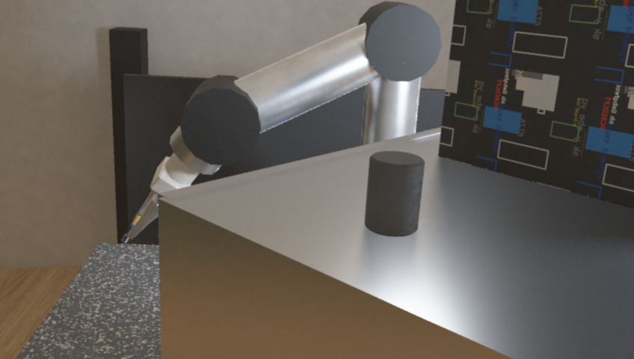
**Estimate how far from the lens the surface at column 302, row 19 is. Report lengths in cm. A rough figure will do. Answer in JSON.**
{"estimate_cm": 310}

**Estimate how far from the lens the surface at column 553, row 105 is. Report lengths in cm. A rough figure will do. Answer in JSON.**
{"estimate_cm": 39}

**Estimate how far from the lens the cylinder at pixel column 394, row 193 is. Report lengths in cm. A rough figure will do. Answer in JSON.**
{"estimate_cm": 30}

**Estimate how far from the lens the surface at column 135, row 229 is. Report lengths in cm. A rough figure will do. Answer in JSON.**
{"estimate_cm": 94}

